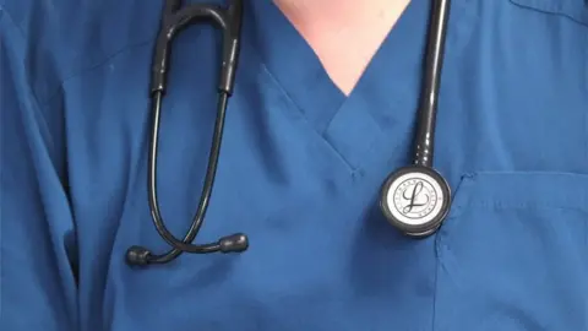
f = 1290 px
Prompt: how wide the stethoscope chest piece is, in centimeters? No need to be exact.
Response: 4 centimetres

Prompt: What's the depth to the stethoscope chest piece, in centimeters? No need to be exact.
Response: 80 centimetres

